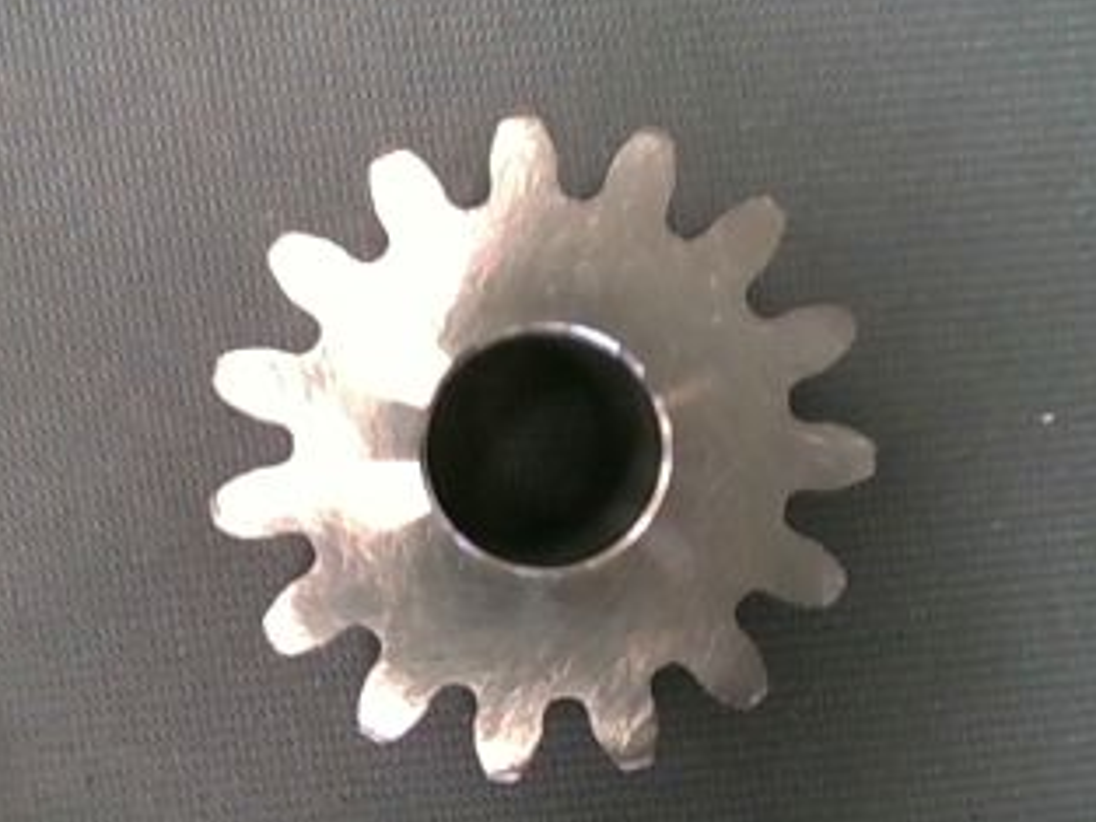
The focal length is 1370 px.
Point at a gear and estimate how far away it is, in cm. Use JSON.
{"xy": [537, 477], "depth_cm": 10.6}
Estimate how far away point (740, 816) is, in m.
0.11
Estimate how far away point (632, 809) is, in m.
0.11
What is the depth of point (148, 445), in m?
0.11
